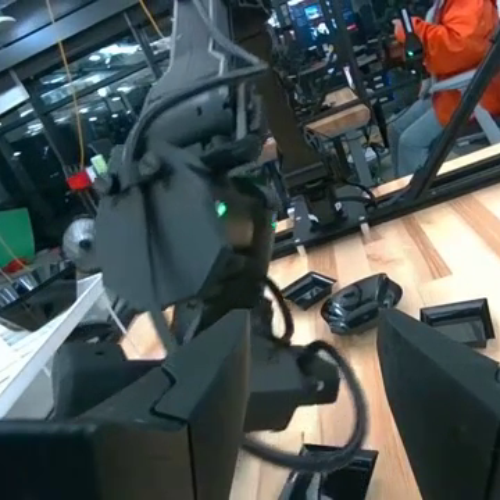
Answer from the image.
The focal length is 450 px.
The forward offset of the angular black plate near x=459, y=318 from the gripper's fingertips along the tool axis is 0.28 metres.
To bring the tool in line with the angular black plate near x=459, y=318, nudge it right.
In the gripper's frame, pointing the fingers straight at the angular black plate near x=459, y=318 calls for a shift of 0.16 metres to the right and 0.15 metres down.
